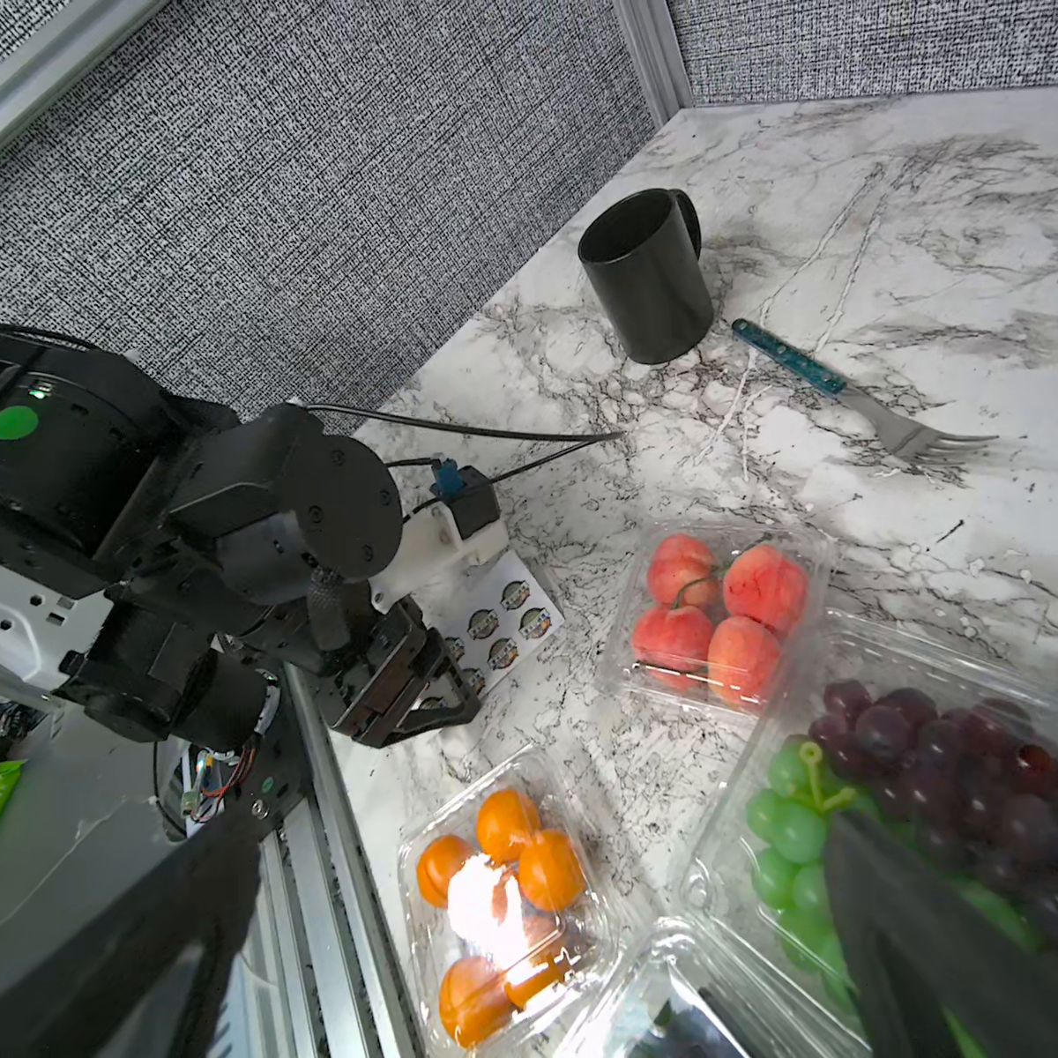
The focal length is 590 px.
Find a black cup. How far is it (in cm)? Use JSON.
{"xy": [649, 321], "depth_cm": 47.0}
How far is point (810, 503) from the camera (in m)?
0.359
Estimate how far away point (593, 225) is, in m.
0.484
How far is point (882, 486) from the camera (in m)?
0.342
